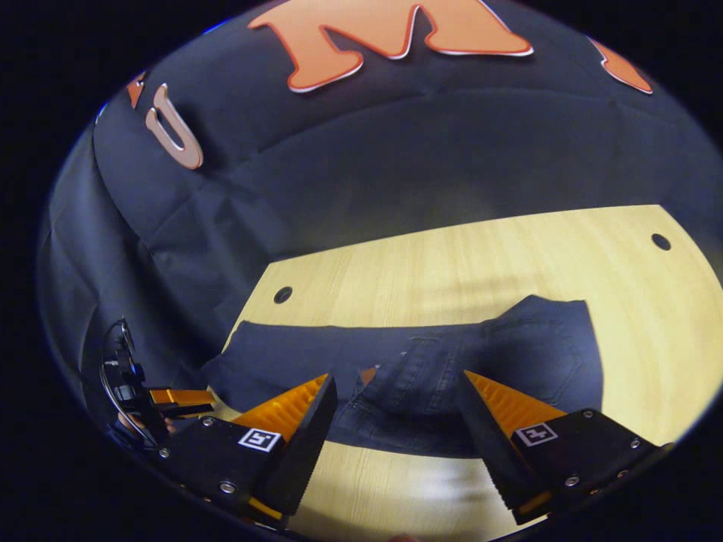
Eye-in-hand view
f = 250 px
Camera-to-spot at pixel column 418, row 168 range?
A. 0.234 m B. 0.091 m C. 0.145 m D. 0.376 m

D.

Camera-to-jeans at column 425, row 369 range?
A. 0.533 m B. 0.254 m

B.

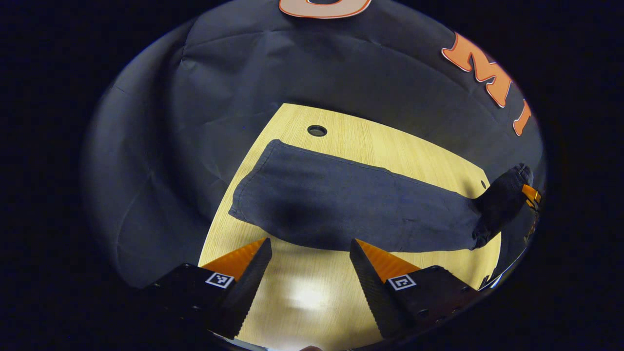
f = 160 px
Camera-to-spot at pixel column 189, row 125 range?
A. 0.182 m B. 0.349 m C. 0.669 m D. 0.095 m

B.

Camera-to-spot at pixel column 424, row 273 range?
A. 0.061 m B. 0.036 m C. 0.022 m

A.

